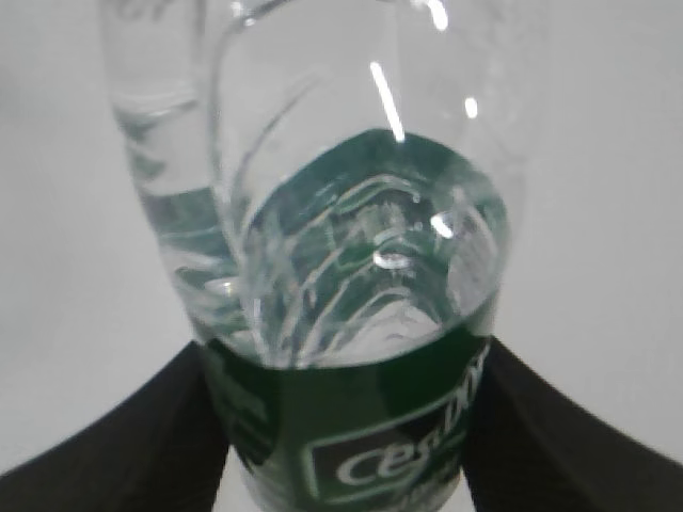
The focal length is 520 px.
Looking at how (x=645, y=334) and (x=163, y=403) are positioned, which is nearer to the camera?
(x=163, y=403)

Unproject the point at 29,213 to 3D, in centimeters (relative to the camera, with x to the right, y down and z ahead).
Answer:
(-15.4, -1.1, 25.9)

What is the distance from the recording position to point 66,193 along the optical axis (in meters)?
0.278

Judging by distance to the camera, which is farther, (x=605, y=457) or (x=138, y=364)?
(x=138, y=364)

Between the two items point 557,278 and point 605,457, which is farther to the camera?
point 557,278

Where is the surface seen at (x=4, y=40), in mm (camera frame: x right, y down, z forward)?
(-153, -89, 238)

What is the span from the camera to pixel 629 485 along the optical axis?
0.063 m

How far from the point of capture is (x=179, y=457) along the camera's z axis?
0.080 metres

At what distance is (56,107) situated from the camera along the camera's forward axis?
0.875 feet

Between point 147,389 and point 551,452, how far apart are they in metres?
0.063

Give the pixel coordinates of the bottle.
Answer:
[352, 320]

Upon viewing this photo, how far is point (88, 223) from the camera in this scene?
11.54 inches

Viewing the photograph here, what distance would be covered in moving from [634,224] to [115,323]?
322 mm

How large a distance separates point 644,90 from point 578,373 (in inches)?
7.01

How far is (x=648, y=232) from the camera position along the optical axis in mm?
320

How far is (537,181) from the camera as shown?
13.08 inches

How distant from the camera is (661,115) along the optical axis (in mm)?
314

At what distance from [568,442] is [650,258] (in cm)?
29.2
